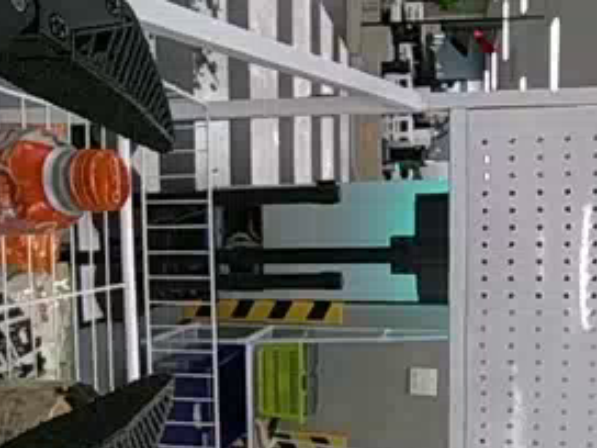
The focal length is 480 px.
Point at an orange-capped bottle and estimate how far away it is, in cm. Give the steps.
Pixel: (38, 181)
Opposite edges: (44, 130), (49, 229)
Span in the image = sqrt((49 - 44)^2 + (229 - 130)^2) = 99 px
Actual span: about 5.6 cm
Depth = focal length * actual span / span in the image = 480 * 5.6 / 99 = 27.2 cm
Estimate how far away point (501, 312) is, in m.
0.446
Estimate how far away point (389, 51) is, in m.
7.792
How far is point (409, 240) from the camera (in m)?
1.362
